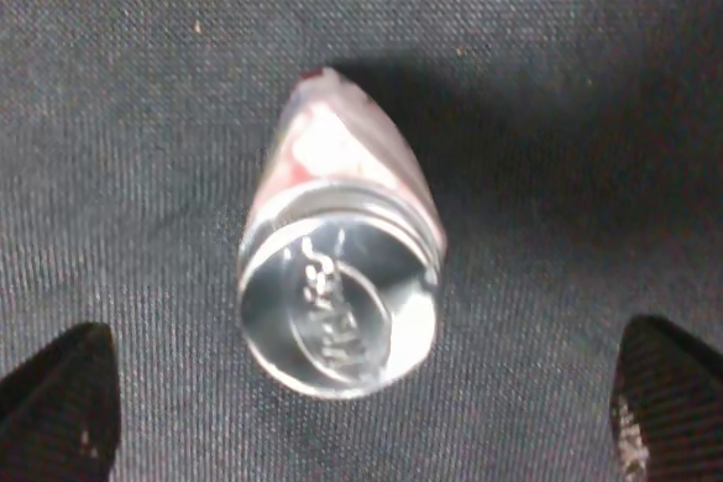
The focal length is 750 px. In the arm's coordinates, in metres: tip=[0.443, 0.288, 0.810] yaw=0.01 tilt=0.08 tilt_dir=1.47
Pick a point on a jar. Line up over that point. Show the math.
Jar: pixel (340, 261)
Going straight down, the gripper lands at: (359, 372)
Gap right in the picture ≈ -0.003 m
Gap up in the picture ≈ 0.022 m
Picture right, in the arm's axes = (cos(yaw), sin(yaw)) = (cos(0.01), sin(0.01)) = (1.000, 0.010)
Picture up, in the arm's axes = (-sin(yaw), cos(yaw)) = (-0.010, 1.000)
Move = gap right × picture right + gap up × picture up = -0.003 × (1.000, 0.010) + 0.022 × (-0.010, 1.000) = (-0.003, 0.022) m
Target = tip + move = (0.443, 0.288) + (-0.003, 0.022) = (0.440, 0.310) m
Distance to move = √((-0.003)² + 0.022²) = 0.022 m
Lined up before the move (within 0.02 m)? 0.022 ≥ 0.02, so no
